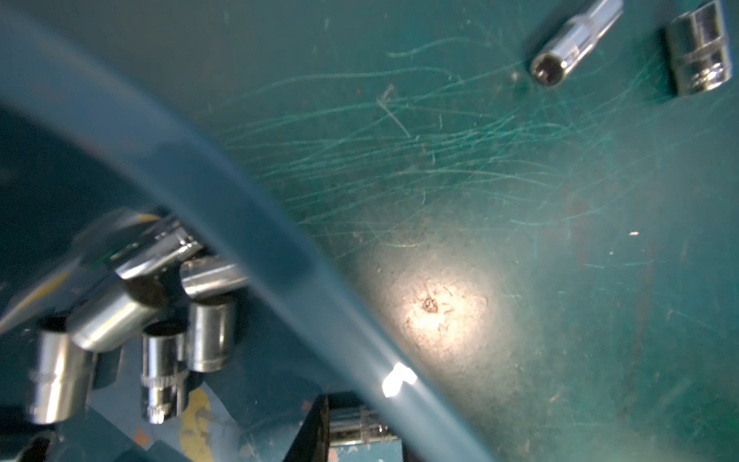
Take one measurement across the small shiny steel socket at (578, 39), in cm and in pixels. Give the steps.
True size ~ 1.2 cm
Opposite edges: (563, 25), (591, 50)
Size in the image = sqrt((591 - 563)**2 + (50 - 25)**2) = 38 px
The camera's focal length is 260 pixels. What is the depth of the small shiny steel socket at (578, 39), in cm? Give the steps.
Distance = focal length * true size / size in the image = 260 * 1.2 / 38 = 8.2 cm
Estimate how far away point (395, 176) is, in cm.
8.6
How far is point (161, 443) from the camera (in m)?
0.086
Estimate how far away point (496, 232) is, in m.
0.095
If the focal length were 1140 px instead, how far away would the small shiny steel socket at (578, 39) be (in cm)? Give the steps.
Distance = focal length * true size / size in the image = 1140 * 1.2 / 38 = 36.0 cm
